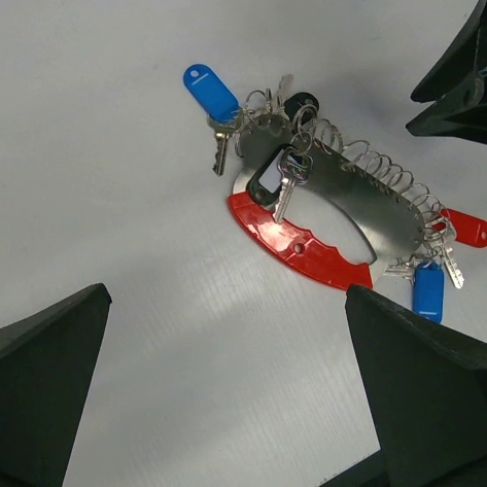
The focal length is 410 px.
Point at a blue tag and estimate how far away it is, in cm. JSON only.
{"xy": [203, 82], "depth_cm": 28.4}
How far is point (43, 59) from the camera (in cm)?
27.6
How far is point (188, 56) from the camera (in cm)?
28.7
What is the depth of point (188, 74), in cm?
28.5
